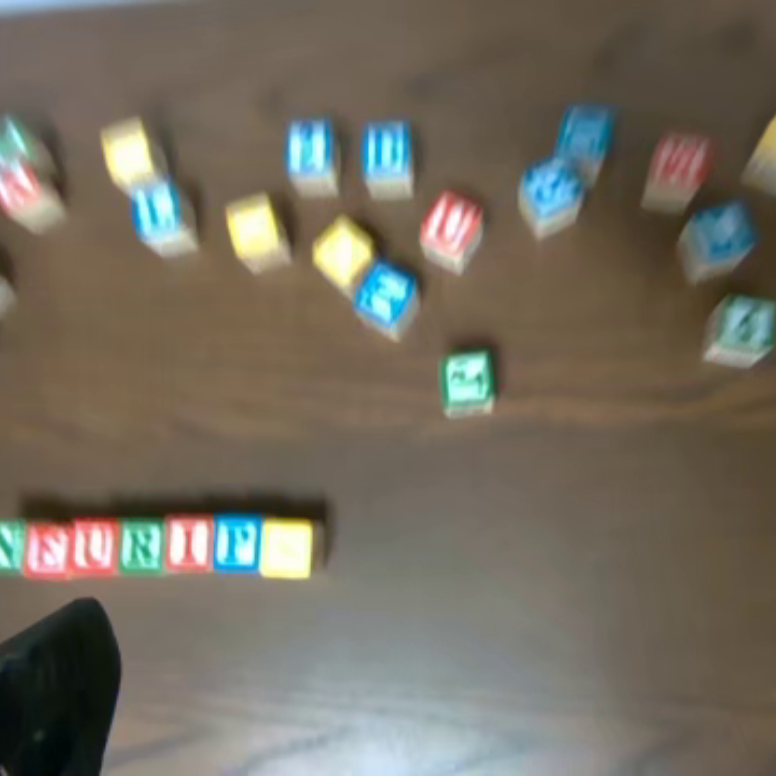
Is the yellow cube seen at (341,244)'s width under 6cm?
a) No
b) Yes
b) Yes
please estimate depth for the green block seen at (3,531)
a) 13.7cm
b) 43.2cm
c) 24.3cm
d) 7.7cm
b) 43.2cm
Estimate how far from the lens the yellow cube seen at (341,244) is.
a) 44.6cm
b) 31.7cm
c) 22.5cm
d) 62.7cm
a) 44.6cm
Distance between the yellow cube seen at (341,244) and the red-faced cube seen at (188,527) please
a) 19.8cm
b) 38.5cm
a) 19.8cm
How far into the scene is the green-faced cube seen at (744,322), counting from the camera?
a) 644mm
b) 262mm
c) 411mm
c) 411mm
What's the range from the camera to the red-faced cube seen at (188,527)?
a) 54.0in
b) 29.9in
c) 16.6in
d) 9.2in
c) 16.6in
